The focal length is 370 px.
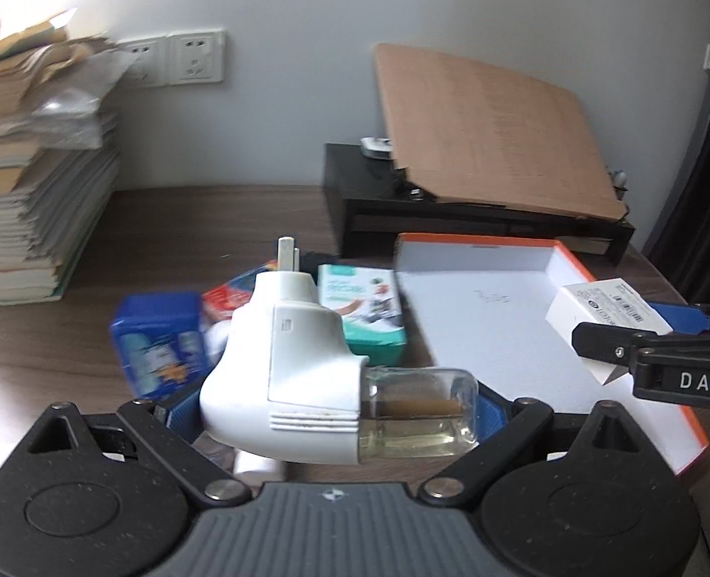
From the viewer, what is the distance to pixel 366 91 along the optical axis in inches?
20.09

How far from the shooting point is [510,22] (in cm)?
45.6

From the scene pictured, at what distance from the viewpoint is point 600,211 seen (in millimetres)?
443

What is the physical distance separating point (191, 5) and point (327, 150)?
1.009ft

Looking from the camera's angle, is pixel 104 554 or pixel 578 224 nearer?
pixel 104 554

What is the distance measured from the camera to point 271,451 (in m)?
0.107

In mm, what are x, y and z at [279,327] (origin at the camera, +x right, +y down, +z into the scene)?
(-23, 12, 114)

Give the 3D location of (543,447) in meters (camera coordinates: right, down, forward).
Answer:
(0.051, 0.043, 0.085)

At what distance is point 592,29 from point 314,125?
0.566 m

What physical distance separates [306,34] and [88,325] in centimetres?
46.8

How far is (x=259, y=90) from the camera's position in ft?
1.578

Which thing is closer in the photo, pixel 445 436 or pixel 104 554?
pixel 104 554

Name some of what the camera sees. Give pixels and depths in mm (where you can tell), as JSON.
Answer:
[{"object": "tray", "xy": [483, 322], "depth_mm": 369}, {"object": "teal box", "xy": [363, 304], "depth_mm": 324}, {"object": "leaning brown board", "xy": [483, 128], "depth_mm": 450}, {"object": "clear liquid bottle", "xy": [419, 415]}, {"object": "blue tin", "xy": [158, 339], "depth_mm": 202}]

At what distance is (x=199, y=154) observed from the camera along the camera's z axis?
0.525m

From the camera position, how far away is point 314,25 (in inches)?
17.09

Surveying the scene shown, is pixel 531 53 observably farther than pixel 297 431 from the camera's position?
Yes

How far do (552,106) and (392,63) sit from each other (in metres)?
0.286

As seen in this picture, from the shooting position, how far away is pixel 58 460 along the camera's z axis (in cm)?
5.3
